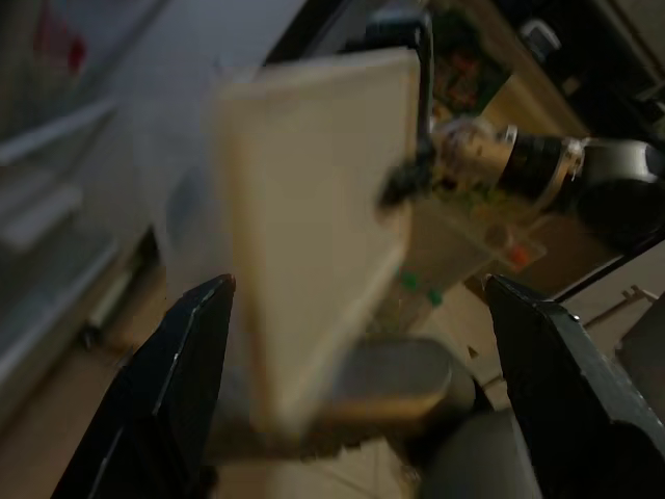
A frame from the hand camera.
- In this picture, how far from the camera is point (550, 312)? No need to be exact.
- 82 mm.
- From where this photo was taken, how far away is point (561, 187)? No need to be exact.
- 312 mm.
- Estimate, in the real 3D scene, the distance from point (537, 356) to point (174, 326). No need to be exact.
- 70 mm.
